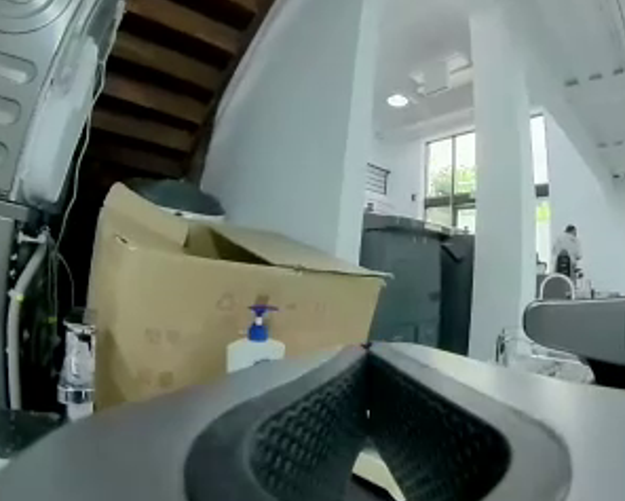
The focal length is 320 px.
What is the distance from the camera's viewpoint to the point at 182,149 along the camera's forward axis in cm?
212.7

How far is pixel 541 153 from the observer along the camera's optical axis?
5081mm

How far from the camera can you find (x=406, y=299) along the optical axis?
1.284 metres

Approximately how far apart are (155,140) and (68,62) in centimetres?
149.3

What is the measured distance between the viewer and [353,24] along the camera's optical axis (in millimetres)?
1006

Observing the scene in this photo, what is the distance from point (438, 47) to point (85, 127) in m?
3.961

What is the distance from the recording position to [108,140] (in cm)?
198.4

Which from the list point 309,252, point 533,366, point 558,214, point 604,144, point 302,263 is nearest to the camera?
point 302,263

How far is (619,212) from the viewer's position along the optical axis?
4.283 meters

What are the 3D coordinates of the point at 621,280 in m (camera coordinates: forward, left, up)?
(4.247, -5.476, -0.775)

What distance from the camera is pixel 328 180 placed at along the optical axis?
3.354ft

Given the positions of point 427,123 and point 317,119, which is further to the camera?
point 427,123

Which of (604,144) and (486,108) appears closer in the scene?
(486,108)

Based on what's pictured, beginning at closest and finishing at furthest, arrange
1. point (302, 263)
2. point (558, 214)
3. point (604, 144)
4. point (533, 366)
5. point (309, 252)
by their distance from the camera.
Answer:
point (302, 263)
point (309, 252)
point (533, 366)
point (604, 144)
point (558, 214)

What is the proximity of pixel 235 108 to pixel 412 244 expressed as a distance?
4.971 ft

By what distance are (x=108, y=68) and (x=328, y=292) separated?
1.960m

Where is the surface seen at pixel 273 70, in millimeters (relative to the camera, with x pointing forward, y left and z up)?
(1588, 238, 981)

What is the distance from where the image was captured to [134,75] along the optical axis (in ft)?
5.523

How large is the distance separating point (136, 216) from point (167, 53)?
4.304 feet

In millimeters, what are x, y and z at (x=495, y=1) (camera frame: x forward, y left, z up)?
(1286, -1023, 1405)

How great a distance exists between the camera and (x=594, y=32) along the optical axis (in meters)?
1.518

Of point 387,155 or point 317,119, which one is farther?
point 387,155

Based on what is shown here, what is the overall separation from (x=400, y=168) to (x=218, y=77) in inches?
163.77
